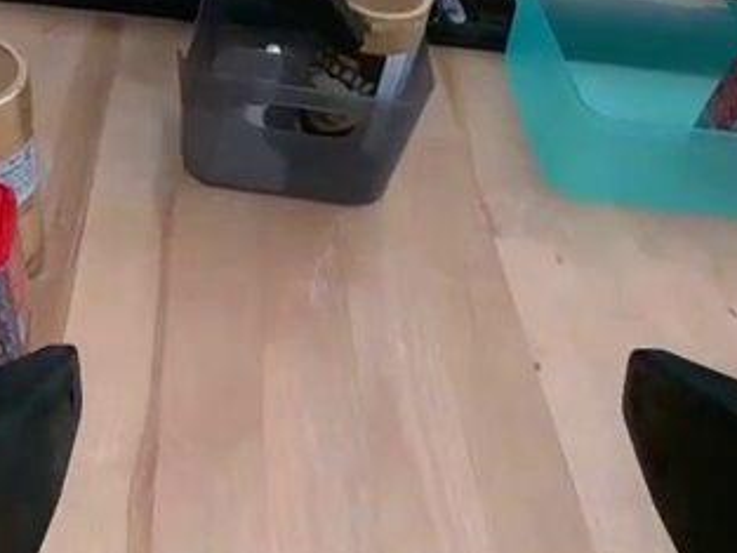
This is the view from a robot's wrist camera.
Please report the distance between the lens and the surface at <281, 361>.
Approximately 0.369 meters.
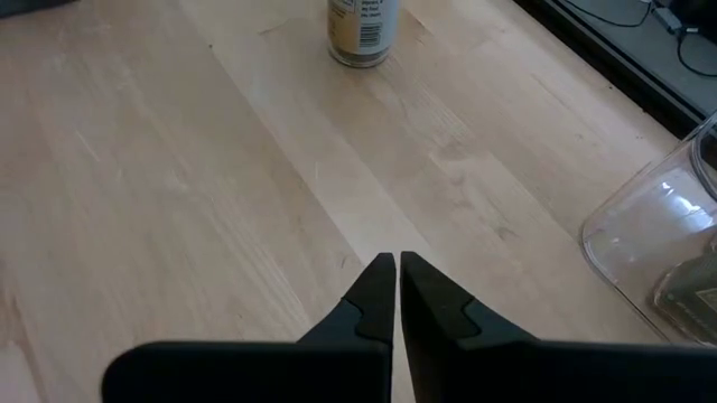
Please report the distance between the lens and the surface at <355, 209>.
Approximately 0.264 meters.
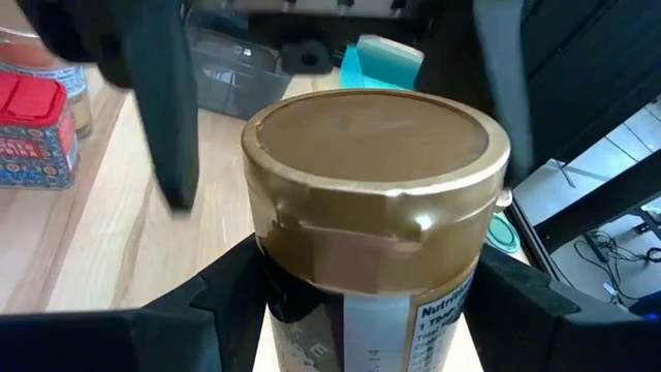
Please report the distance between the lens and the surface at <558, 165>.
Approximately 2.590 meters.
